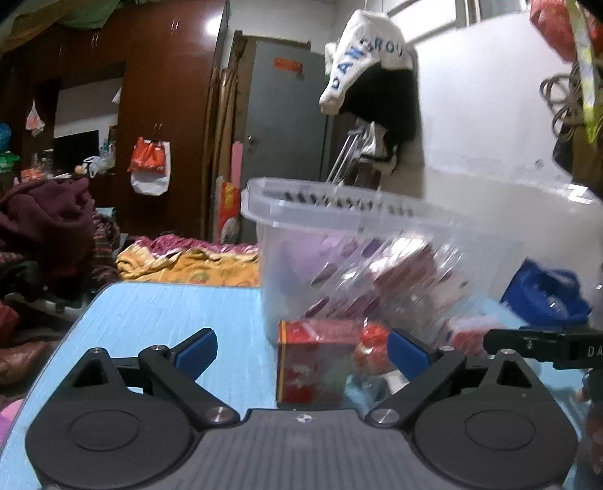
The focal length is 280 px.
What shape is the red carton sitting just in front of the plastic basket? Rectangular, like a box
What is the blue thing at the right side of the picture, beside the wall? It looks like a blue bag or a bundle of blue fabric.
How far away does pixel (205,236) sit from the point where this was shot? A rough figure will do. 2.3 meters
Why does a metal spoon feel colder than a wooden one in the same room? Metal conducts heat away from your hand faster than wood does, so it feels colder even at the same temperature.
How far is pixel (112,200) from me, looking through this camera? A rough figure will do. 1.9 meters
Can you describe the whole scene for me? This is a cluttered room seen over a gripper with blue pads, with a clear plastic basket of packaged items on a light blue surface. Piles of clothes and fabric lie on the left, and dark brown cupboards and a grey door stand at the back. Bags and clothes hang around the room against pale walls.
